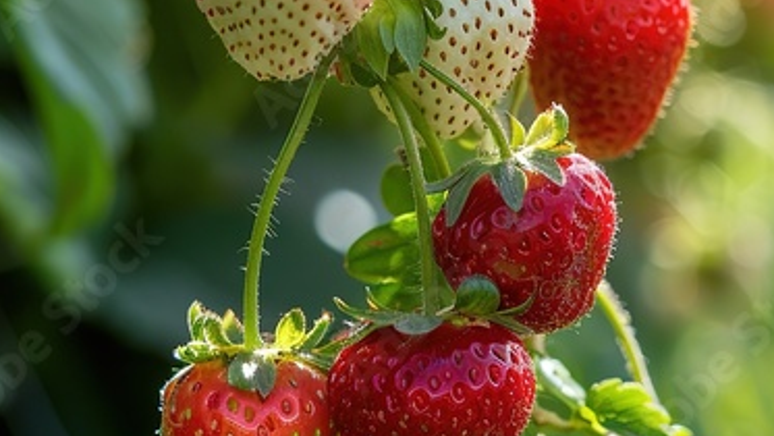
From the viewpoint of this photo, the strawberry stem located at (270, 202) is 45.1 cm away.
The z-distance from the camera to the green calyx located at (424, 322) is 46.6 cm.
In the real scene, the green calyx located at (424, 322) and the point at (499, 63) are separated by 4.2 cm, point to point.
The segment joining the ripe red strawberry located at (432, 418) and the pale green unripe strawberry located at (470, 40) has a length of 5.9 cm.
